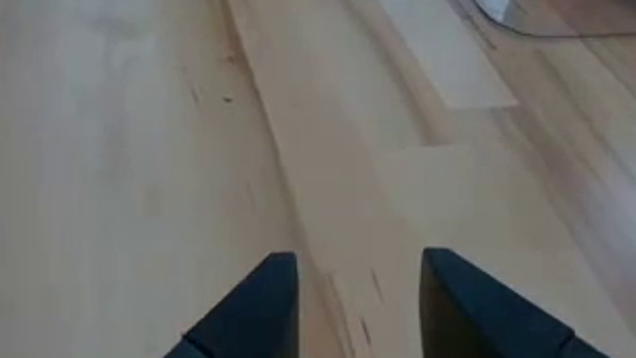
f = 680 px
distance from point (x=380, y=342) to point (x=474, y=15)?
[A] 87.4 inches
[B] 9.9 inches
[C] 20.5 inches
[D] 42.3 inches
[B] 9.9 inches
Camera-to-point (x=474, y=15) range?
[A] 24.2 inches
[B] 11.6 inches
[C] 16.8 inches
[C] 16.8 inches
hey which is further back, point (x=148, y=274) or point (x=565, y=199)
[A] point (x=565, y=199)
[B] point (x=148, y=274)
[A] point (x=565, y=199)
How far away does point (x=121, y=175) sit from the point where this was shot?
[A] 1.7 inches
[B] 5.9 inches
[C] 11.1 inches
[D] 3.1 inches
[C] 11.1 inches
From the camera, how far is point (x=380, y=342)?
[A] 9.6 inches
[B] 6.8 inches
[A] 9.6 inches
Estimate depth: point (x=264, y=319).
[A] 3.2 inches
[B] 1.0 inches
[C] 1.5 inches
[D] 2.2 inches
[A] 3.2 inches
